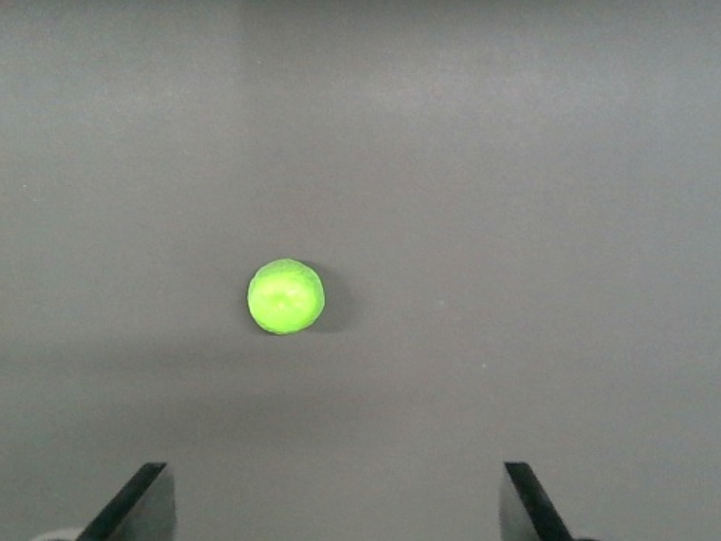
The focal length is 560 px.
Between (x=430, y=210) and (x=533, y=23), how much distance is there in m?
0.208

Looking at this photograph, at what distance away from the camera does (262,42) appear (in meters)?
0.555

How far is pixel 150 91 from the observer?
0.564m

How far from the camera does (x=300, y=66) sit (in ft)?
1.834

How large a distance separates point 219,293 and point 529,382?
1.166 ft

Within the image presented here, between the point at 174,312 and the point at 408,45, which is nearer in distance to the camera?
the point at 408,45

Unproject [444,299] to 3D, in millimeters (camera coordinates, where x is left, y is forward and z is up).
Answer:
(-90, 599, -31)

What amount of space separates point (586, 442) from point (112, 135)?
0.615m

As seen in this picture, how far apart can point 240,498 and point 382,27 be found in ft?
1.771

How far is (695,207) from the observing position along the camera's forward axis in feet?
1.902

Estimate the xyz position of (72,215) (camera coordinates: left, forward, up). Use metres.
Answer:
(0.304, 0.587, 0.057)

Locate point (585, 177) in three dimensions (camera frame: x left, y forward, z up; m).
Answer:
(-0.233, 0.576, 0.097)

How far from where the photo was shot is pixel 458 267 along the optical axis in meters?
0.593

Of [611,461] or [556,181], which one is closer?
[556,181]

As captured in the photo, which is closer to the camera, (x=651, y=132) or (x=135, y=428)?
(x=651, y=132)

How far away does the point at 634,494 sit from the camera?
0.637 meters

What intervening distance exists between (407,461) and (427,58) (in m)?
0.438

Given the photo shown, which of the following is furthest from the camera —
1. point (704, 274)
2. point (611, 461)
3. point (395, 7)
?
point (611, 461)

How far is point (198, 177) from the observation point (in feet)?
1.898

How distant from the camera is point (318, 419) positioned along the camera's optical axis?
62.4 centimetres

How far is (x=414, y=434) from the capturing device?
62.6 centimetres

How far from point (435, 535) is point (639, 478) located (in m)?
0.247

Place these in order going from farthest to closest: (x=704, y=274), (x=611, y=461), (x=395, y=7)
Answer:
(x=611, y=461), (x=704, y=274), (x=395, y=7)
